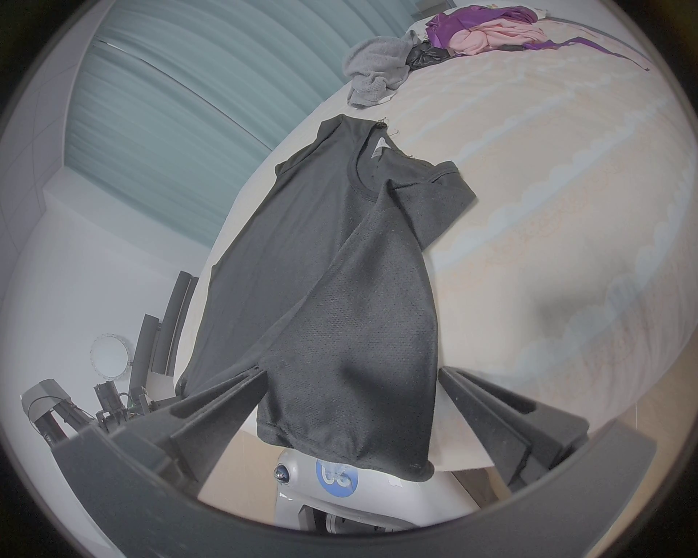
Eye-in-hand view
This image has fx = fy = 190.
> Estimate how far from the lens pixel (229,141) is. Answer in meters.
1.214
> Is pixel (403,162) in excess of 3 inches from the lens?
Yes.
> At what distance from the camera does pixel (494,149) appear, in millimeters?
110
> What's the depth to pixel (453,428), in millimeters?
72
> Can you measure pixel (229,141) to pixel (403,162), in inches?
71.7
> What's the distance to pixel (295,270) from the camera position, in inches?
8.3
